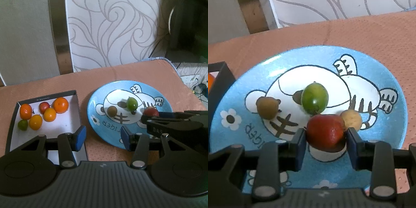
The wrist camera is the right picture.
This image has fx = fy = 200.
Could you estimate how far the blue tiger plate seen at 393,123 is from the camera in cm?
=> 17.8 centimetres
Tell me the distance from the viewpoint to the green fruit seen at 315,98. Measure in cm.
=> 21.3 centimetres
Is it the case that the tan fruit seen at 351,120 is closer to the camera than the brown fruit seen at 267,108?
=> yes
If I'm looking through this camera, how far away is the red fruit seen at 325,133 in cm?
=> 13.7 centimetres
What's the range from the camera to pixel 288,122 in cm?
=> 22.8 centimetres
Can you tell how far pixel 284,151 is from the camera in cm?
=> 10.0 centimetres
